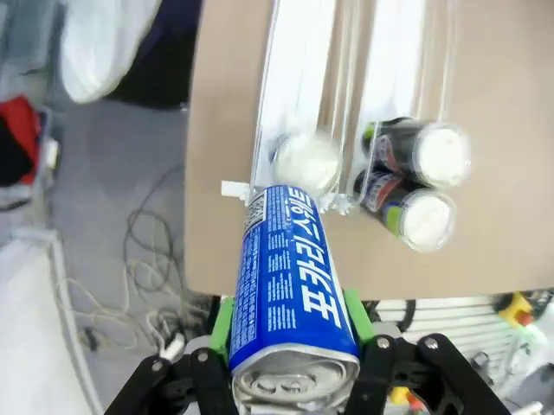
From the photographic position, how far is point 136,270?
134.2cm

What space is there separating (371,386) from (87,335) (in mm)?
1826

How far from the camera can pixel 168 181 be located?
1.247m

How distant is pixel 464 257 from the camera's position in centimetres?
44.3

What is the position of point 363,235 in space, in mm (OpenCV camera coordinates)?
(107, 16, 410)

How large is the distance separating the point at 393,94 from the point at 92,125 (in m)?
1.276

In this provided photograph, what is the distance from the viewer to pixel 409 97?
348mm

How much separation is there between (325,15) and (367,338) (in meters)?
0.348

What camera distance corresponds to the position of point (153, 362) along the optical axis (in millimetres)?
96

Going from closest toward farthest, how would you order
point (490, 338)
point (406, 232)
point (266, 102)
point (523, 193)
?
point (406, 232), point (266, 102), point (523, 193), point (490, 338)

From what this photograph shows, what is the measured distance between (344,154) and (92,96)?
68.1cm

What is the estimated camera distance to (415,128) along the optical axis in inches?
9.58

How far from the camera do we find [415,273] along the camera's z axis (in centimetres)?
44.0

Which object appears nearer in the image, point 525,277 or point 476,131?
point 476,131

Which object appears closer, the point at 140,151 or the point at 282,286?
the point at 282,286

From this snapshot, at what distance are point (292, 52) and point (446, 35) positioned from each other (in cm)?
21.6

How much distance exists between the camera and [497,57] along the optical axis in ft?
1.114

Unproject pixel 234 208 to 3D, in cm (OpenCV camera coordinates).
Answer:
(-6.0, -1.8, 37.9)

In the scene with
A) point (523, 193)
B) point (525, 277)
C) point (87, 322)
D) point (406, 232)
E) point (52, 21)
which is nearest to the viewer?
point (406, 232)

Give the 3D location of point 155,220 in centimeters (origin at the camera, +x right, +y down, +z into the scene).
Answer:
(-55.8, -1.1, 128.8)

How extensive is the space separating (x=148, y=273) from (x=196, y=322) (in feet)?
1.104

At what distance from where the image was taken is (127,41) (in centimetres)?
62.8
